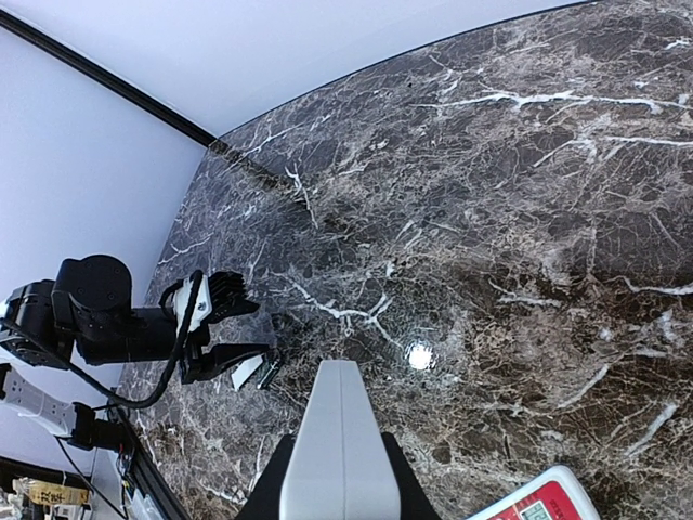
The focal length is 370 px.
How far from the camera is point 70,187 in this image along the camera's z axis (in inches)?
28.71

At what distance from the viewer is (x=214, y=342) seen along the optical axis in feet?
1.67

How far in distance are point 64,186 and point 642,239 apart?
1022 mm

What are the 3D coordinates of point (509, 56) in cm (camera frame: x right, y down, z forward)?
(18.8, -22.1, 33.2)

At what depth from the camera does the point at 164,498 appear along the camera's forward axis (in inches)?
17.93

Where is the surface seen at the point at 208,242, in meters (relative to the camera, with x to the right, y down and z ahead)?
(-0.238, -0.034, 0.664)

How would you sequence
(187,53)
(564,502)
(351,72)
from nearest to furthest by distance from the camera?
1. (564,502)
2. (351,72)
3. (187,53)

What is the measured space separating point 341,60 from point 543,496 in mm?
630

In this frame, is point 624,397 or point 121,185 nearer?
point 624,397

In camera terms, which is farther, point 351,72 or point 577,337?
point 351,72

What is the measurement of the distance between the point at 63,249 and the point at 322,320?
2.384 ft

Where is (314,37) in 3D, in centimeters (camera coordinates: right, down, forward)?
(-3.5, -36.0, 52.6)

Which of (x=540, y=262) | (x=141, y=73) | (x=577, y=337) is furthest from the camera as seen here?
(x=141, y=73)

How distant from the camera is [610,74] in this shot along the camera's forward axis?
24.2cm

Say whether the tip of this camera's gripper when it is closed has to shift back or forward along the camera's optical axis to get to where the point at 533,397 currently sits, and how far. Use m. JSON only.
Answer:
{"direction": "forward", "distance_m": 0.117}

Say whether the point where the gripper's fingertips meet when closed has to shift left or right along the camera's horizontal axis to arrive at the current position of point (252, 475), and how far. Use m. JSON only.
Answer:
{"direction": "left", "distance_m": 0.092}

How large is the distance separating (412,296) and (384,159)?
6.80 inches

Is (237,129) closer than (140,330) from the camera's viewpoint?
No

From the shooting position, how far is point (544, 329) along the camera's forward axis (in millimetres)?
223

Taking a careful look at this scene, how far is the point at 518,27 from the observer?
0.34m

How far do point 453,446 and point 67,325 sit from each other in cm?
33.4

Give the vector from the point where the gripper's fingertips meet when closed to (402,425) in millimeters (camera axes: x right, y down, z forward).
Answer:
(51, 77, 175)

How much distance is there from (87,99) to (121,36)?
22.6 cm

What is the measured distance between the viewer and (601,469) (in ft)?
0.52

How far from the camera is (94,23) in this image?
570 mm

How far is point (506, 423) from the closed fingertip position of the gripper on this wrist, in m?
0.18

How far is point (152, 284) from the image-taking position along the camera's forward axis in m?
0.83
